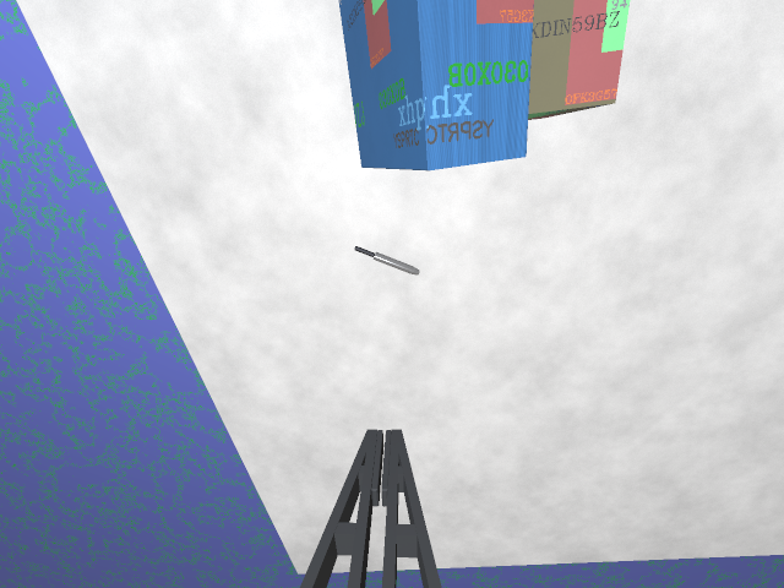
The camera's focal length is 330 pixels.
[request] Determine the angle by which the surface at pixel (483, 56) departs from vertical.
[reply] approximately 68 degrees
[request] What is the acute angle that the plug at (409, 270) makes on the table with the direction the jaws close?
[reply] approximately 23 degrees
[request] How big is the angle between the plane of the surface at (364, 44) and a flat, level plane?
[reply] approximately 68 degrees
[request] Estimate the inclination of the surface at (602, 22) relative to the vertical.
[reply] approximately 90 degrees
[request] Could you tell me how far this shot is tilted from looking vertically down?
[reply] approximately 24 degrees
